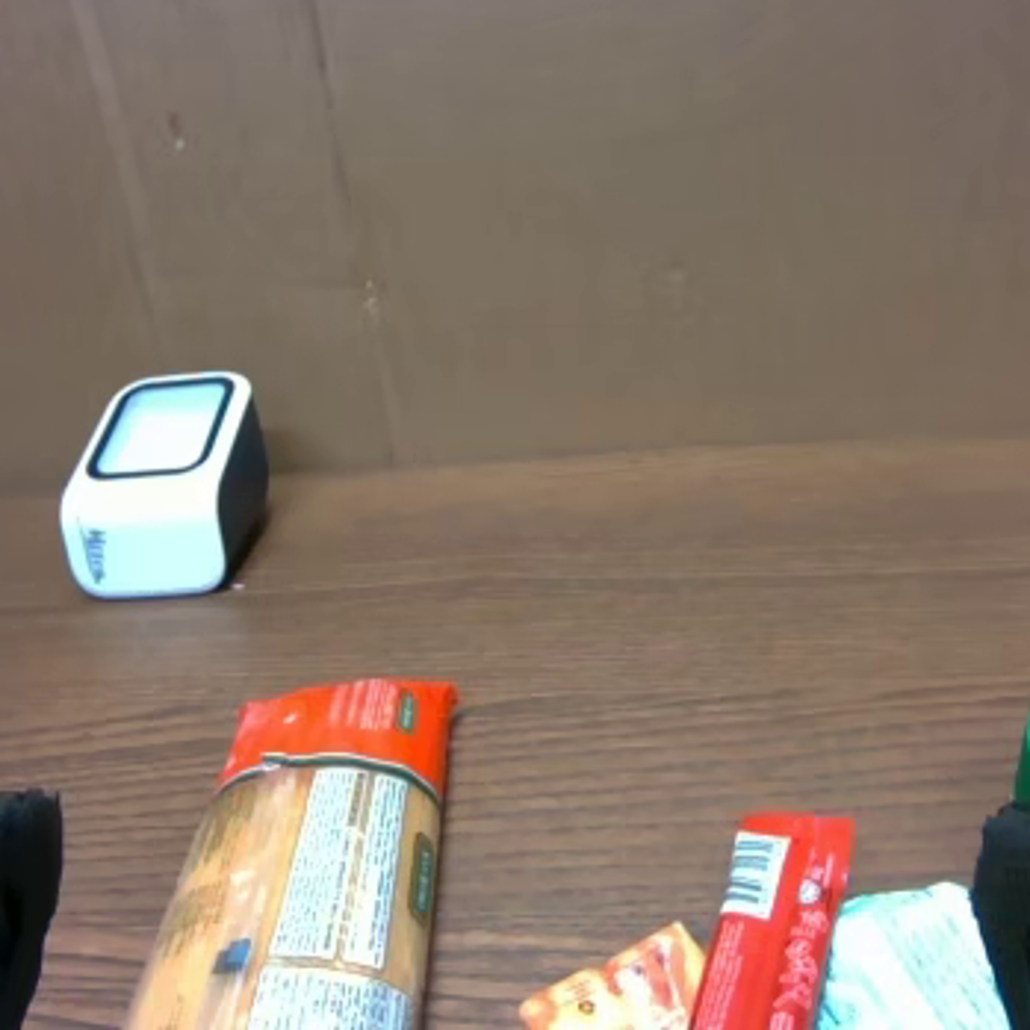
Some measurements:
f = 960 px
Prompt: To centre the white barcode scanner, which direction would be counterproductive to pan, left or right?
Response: right

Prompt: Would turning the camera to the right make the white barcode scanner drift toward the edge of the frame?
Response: yes

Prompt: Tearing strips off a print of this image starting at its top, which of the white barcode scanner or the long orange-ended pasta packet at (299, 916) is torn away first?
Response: the white barcode scanner

